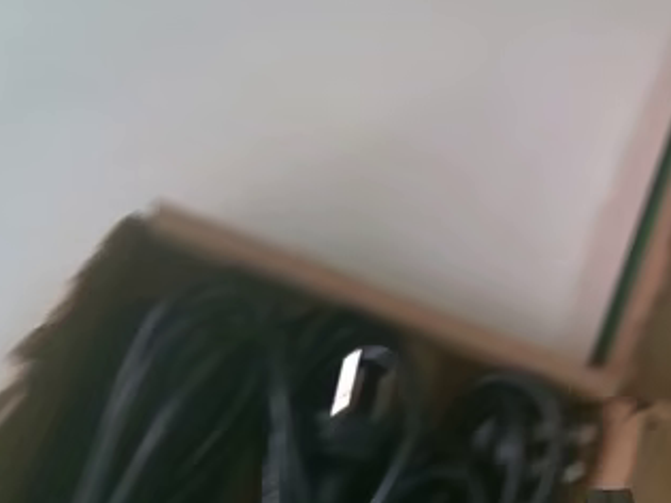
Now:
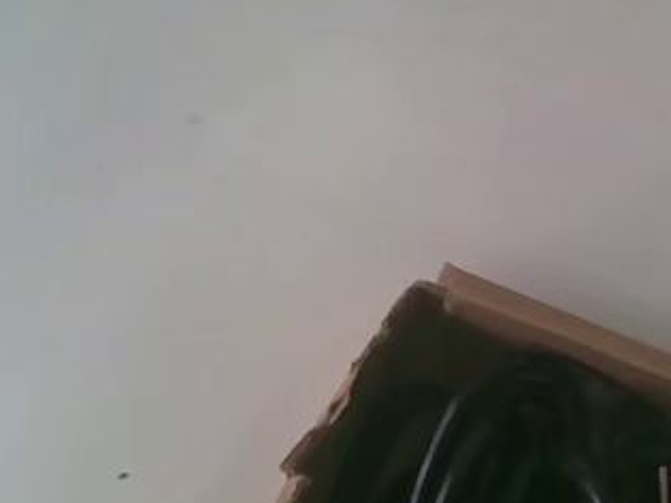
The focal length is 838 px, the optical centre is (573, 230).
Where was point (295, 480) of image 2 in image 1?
[27, 364]
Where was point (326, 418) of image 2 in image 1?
[53, 318]
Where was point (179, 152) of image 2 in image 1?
out of view
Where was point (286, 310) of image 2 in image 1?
[38, 238]
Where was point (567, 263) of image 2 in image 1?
[288, 202]
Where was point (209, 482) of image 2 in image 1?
out of view
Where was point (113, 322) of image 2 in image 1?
out of view
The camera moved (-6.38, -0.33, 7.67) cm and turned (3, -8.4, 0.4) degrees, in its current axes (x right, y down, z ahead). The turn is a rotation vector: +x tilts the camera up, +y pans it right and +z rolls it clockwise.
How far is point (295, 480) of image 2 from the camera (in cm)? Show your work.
Match in image 1: (27, 364)
Lens distortion: too large to triangulate
Depth ≈ 20.0 cm
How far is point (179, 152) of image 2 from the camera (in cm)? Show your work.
Match in image 1: out of view, so can't triangulate
Depth ≈ 26.0 cm
